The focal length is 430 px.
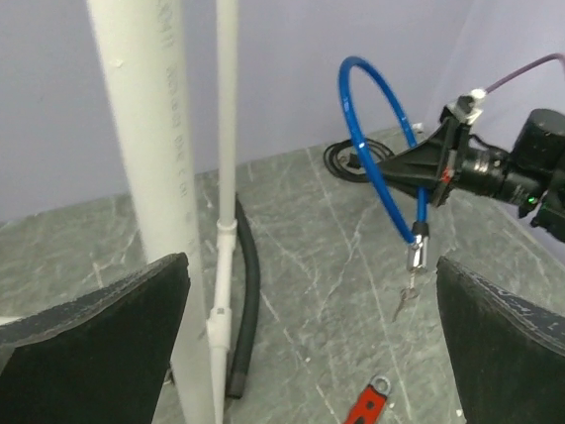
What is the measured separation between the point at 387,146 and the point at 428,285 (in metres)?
0.417

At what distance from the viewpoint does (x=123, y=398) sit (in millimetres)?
107

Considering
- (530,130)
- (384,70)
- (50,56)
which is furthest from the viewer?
(384,70)

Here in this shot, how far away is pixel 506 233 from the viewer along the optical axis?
904 mm

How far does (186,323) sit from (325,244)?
59.7 cm

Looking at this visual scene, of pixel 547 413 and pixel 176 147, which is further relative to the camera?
pixel 176 147

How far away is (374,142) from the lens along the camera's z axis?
1.031m

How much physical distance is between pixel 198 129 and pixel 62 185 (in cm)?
25.5

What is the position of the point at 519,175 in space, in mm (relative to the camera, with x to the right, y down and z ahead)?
(286, -44, 486)

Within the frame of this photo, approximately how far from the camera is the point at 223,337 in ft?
2.091

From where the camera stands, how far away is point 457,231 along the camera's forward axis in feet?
2.918

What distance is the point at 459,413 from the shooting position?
622mm

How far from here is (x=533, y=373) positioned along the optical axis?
7.4cm

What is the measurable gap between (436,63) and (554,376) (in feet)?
3.592

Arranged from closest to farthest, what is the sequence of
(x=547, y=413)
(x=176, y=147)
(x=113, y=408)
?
(x=547, y=413) < (x=113, y=408) < (x=176, y=147)

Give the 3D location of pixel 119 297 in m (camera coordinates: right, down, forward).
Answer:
(-0.039, 0.020, 0.106)

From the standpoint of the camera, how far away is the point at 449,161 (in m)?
0.501

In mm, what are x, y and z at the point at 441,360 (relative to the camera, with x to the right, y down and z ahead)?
(264, 245, 680)

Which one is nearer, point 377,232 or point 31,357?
point 31,357

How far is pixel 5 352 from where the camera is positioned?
72 mm

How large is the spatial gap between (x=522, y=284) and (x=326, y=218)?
16.51 inches

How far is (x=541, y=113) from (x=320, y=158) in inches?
22.87

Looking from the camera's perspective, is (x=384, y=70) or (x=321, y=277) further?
(x=384, y=70)
